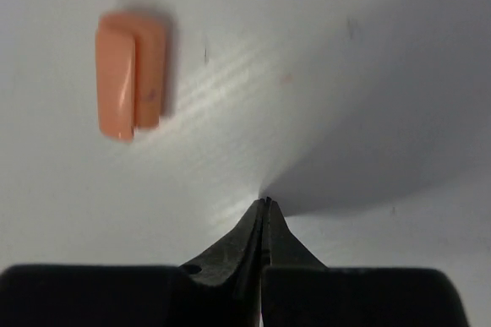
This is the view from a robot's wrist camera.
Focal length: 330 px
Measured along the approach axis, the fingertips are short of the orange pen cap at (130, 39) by 1.0 in.
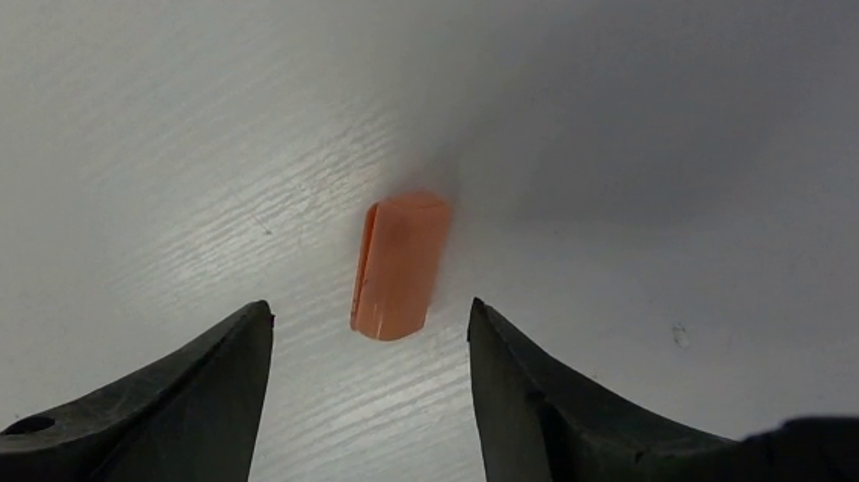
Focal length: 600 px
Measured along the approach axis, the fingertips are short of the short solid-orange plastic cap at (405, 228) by 1.0 in.
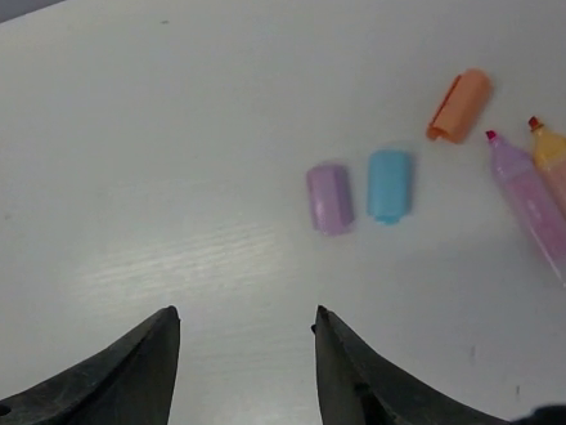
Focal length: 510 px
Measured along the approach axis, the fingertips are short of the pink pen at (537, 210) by 5.1 in.
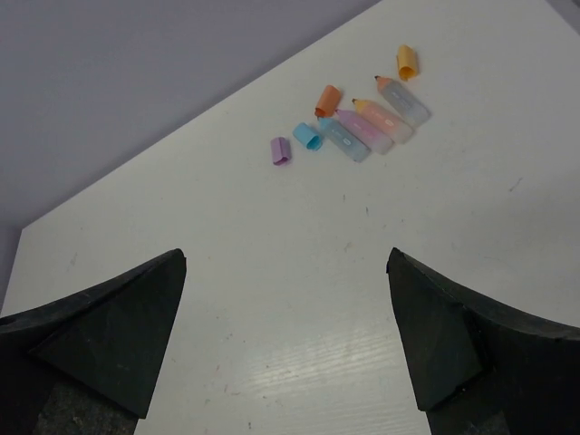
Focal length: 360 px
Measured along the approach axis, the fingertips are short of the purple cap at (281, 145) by 12.5 in.
